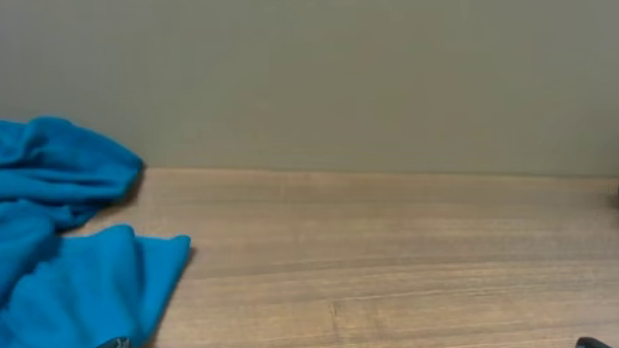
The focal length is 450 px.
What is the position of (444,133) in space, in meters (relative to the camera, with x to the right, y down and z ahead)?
(0.195, -0.058, 0.631)

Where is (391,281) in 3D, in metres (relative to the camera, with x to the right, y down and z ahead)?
(0.079, 0.103, 0.415)

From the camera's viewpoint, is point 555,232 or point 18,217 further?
point 555,232

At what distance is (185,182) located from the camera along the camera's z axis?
577 mm

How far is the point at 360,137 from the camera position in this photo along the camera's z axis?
0.621 meters

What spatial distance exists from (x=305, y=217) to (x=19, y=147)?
0.301 m

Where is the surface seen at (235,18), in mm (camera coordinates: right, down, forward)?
(-83, -179, 537)

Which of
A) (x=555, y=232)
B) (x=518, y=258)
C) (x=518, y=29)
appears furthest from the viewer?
(x=518, y=29)

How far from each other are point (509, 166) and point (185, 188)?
47.5cm

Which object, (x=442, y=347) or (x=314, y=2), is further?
(x=314, y=2)

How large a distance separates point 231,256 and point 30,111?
1.061 feet

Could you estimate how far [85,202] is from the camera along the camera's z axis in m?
0.484

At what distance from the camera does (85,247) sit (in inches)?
16.44

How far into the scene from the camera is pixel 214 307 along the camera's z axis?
37.3cm

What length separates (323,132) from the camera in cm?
61.3

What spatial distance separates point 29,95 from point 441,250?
0.507 meters

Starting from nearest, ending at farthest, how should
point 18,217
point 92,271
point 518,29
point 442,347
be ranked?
point 442,347 < point 92,271 < point 18,217 < point 518,29

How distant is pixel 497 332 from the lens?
0.357 meters

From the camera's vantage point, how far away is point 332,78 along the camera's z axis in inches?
22.79

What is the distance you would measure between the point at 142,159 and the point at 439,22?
42.0 centimetres

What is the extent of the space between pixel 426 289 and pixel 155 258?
251 mm

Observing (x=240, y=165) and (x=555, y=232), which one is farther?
(x=240, y=165)

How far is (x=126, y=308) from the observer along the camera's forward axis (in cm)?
33.1
